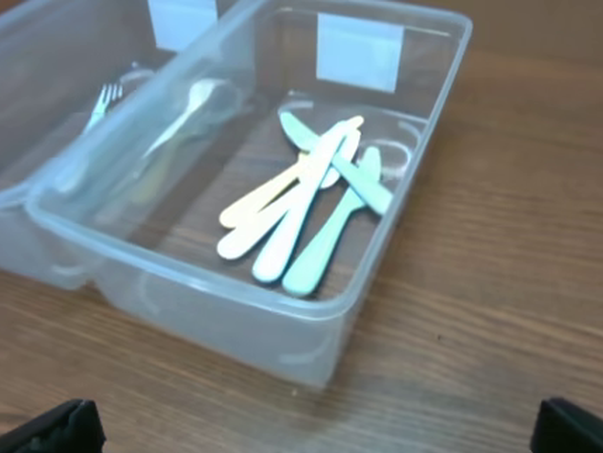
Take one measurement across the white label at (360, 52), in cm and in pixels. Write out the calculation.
Physical size ≈ 8.0 cm
Opposite edges: (318, 46), (400, 59)
Size in the image = √((400 - 318)² + (59 - 46)²) = 83 px
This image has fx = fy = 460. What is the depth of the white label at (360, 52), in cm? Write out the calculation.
Distance = focal length · physical size / size in the image = 460 · 8.0 / 83 = 44.3 cm
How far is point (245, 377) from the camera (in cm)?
27.3
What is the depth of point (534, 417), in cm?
25.5
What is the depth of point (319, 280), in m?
0.31
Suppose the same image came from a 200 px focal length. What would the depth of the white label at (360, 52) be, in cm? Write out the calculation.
Distance = focal length · physical size / size in the image = 200 · 8.0 / 83 = 19.3 cm
